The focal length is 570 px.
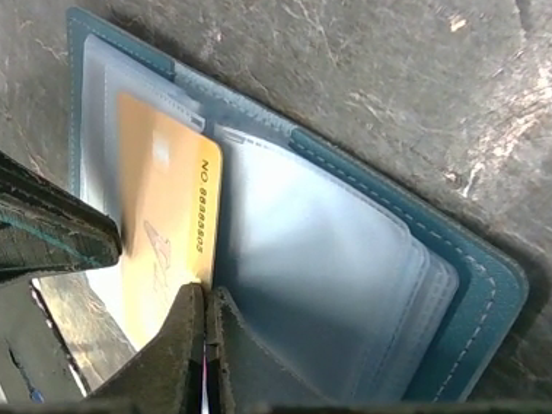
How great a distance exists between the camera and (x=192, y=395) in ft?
0.257

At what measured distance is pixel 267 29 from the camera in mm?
133

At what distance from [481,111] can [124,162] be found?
0.106 metres

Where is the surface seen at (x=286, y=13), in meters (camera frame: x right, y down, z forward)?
(0.002, -0.042, 0.128)

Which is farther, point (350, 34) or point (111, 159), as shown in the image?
point (111, 159)

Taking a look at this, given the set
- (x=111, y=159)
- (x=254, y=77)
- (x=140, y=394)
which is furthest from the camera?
(x=111, y=159)

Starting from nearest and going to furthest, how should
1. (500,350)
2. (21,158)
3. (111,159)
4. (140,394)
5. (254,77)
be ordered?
(140,394) < (500,350) < (254,77) < (111,159) < (21,158)

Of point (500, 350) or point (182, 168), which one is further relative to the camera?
point (182, 168)

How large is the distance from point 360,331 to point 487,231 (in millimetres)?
33

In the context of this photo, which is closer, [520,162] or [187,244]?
[520,162]

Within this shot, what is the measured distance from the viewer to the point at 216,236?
0.143 metres

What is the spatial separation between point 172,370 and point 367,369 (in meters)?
0.048

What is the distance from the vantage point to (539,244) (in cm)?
9.8

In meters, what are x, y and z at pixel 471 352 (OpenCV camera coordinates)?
(0.035, 0.026, 0.105)

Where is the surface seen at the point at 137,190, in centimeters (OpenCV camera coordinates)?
(-4.1, -0.5, 16.7)

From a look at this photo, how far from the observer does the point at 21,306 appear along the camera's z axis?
0.296 meters

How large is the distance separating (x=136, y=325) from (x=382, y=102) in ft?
0.390

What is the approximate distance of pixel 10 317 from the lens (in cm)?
31.2

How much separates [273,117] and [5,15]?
6.87 inches

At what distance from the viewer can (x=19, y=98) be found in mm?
248

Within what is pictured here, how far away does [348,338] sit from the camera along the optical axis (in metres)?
0.122

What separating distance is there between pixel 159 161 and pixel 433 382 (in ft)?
0.289

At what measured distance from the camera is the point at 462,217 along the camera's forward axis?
0.107 metres
